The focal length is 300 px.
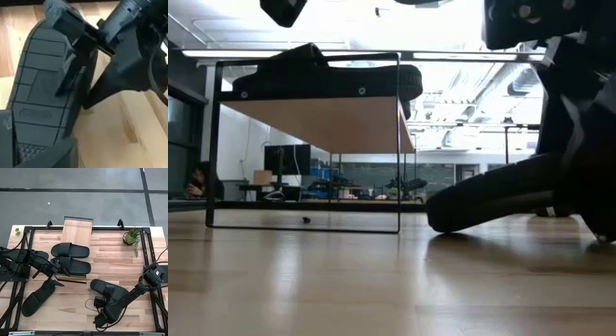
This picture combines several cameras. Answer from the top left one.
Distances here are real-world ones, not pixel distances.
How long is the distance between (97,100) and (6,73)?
0.592 feet

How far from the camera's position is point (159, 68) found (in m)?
0.366

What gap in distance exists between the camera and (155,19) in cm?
33.1

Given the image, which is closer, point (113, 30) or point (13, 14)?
point (113, 30)

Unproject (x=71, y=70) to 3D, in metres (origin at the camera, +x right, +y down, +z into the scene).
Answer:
(-0.013, -0.015, 0.358)

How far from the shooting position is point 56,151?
0.305 feet

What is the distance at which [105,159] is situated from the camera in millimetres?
397

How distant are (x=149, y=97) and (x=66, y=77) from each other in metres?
0.175

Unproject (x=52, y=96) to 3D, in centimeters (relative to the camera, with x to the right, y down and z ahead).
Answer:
(-3.5, 1.5, 36.4)

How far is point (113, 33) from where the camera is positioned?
335 mm

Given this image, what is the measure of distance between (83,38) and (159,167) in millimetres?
197

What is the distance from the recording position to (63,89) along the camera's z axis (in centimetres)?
36.8

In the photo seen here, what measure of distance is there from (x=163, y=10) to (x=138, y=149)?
0.190 metres

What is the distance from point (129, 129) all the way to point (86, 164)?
8.5 cm

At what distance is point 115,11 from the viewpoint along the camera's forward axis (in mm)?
338

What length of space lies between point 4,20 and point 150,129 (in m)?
0.352

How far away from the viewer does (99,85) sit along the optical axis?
379 mm

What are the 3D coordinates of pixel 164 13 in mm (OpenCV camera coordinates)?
(90, -78, 331)

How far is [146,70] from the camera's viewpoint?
0.335 m
